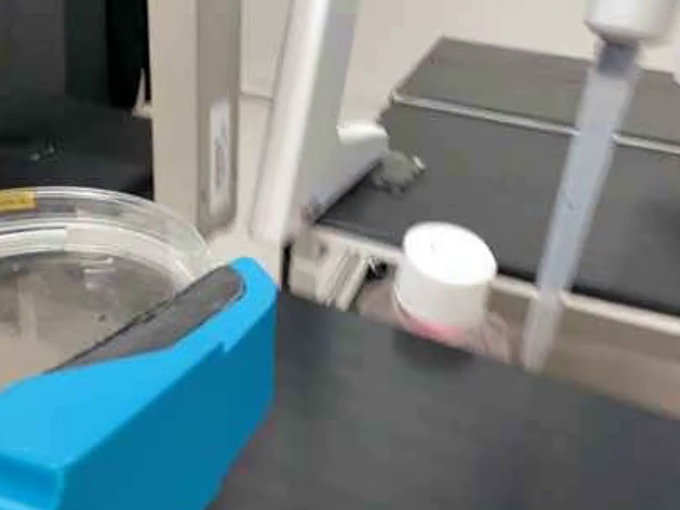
Which one is less deep in the scene, pixel x=470, y=495 or pixel x=528, y=407?
=> Pixel x=470, y=495
what is distance of pixel x=419, y=404 to the camera
Roughly is fine.
=> 284 mm
Tell me how far into the scene pixel x=628, y=194 sits, measured from the camera. Roughly is fine.
=> 496 mm
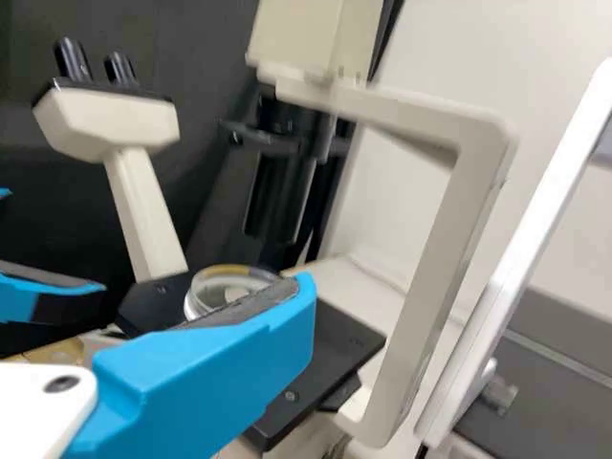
what is distance of pixel x=371, y=396 to the camera
Roughly is fine.
=> 301 mm
Tell me how far into the scene pixel x=403, y=327 sits, measured from the camera. Roughly is fine.
=> 282 mm
